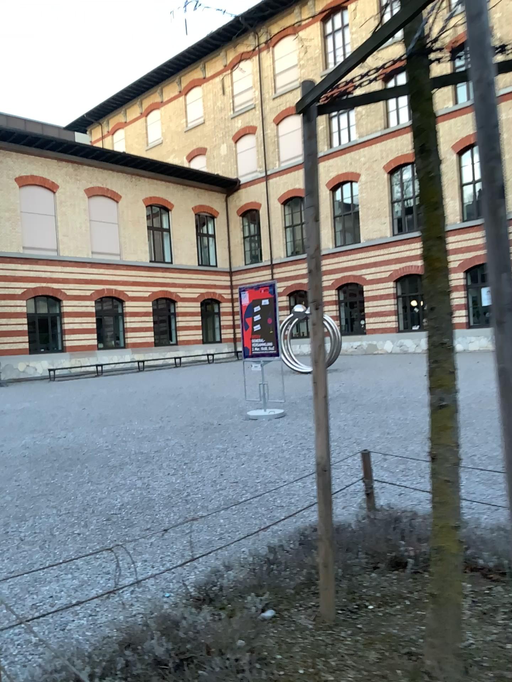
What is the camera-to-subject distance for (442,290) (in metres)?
2.10

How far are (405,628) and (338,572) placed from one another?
0.60 meters

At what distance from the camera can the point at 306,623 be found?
8.60ft

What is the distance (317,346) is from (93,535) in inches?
113

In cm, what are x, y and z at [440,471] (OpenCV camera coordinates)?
(72, 54, 220)

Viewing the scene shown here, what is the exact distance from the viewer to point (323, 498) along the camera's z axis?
274cm

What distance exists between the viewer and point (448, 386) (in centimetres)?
206

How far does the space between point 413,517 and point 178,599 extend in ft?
5.05

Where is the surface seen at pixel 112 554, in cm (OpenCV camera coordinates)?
(-103, 159, 408)

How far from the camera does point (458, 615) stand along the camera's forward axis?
2.27 metres

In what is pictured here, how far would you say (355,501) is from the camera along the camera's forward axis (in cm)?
415

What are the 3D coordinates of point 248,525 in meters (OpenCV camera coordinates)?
(-0.05, 1.50, 4.45)

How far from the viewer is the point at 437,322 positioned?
2.08m

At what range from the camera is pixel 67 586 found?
351 cm

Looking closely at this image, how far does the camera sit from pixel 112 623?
2.82 meters

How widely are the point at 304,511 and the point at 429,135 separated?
9.62 ft
